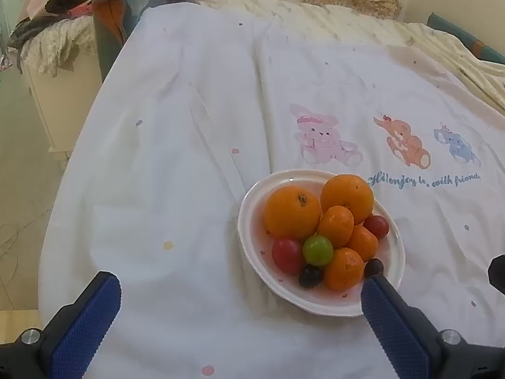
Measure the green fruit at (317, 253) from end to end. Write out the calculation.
Real span: about 2.9 cm
Endpoints: (314, 265), (322, 236)
Span in pixels = sqrt((322 - 314)^2 + (265 - 236)^2) = 30 px
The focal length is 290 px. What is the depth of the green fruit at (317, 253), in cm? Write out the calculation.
Distance from the camera = focal length * real span / span in pixels = 290 * 2.9 / 30 = 28.0 cm
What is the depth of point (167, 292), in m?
0.235
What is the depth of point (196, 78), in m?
0.500
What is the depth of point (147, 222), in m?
0.276
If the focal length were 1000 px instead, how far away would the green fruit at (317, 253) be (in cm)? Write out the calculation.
Distance from the camera = focal length * real span / span in pixels = 1000 * 2.9 / 30 = 96.7 cm
